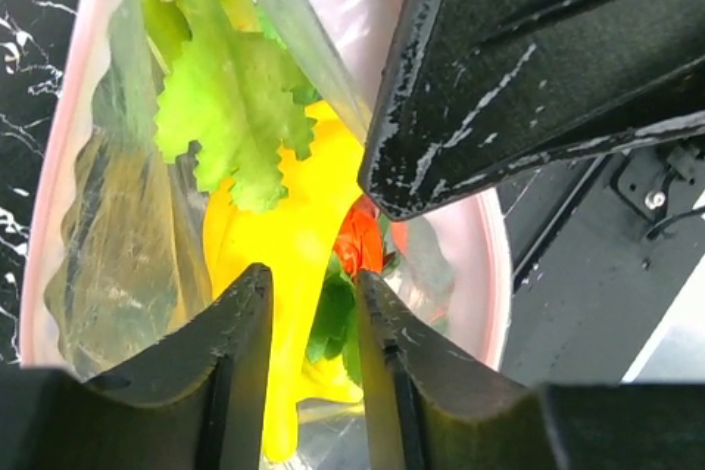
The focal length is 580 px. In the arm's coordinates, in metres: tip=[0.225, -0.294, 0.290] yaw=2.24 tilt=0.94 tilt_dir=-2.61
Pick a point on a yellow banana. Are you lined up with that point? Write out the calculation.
Yellow banana: at (293, 209)
Spot straight below the gripper: (300, 267)
Gap right in the picture ≈ -0.003 m
Gap up in the picture ≈ 0.017 m
Picture right, in the arm's axes = (cos(yaw), sin(yaw)) = (cos(2.24), sin(2.24)) = (-0.620, 0.784)
Picture up, in the arm's axes = (-sin(yaw), cos(yaw)) = (-0.784, -0.620)
Move = gap right * picture right + gap up * picture up = -0.003 * (-0.620, 0.784) + 0.017 * (-0.784, -0.620) = (-0.011, -0.013) m
New position = tip + move = (0.225, -0.294) + (-0.011, -0.013) = (0.214, -0.307) m
Length of the move = sqrt((-0.011)^2 + (-0.013)^2) = 0.017 m
Lined up (within 0.02 m)? 0.017 < 0.02, so yes
